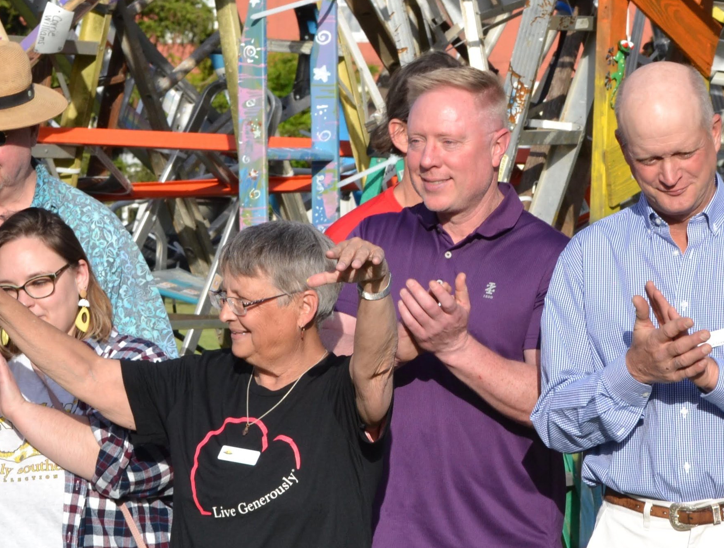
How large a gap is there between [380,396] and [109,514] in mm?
1056

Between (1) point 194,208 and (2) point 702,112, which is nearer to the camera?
(2) point 702,112

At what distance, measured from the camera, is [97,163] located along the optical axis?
15394mm

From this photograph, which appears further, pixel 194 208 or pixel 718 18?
pixel 194 208

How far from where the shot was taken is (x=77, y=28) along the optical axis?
43.3ft

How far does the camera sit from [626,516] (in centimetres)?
602

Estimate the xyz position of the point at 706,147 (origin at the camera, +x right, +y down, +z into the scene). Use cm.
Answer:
(84, -31, 602)

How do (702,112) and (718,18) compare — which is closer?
(702,112)

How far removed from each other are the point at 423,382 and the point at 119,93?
365 inches

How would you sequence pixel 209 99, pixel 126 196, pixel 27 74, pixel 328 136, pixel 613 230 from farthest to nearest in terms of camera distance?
pixel 209 99, pixel 126 196, pixel 328 136, pixel 27 74, pixel 613 230

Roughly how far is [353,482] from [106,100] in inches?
393

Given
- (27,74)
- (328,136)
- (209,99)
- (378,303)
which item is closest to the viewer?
(378,303)

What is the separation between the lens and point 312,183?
1113 centimetres

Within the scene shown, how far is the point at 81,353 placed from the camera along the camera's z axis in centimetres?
604

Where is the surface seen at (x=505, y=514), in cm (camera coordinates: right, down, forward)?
(36, 61, 625)

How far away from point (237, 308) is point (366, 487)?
526mm

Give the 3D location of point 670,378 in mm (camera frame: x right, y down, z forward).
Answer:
(678, 228, 5403)

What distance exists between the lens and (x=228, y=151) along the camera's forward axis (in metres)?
12.6

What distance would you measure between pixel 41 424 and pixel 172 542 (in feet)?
1.58

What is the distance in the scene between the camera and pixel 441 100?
6527 mm

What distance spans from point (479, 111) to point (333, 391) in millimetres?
1079

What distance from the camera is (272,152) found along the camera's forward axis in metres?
11.9

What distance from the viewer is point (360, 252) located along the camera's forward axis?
198 inches
